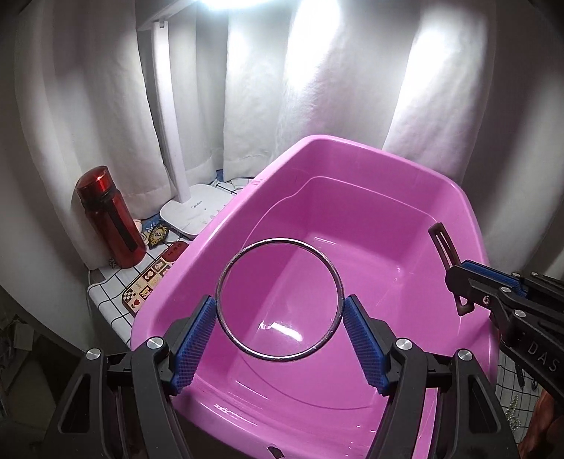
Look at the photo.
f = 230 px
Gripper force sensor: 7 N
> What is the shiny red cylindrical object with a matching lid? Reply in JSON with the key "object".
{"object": "flask"}
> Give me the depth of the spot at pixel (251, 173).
21.1 inches
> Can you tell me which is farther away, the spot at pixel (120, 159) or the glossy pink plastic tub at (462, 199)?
The spot at pixel (120, 159)
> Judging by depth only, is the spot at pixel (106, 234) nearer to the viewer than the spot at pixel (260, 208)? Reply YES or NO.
NO
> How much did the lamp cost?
Can't tell from the photo
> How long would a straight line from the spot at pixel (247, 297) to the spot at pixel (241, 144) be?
13.5 inches
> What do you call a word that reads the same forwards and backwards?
A palindrome
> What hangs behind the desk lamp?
A pale curtain
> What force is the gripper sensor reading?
The gripper force sensor reads 7 N.
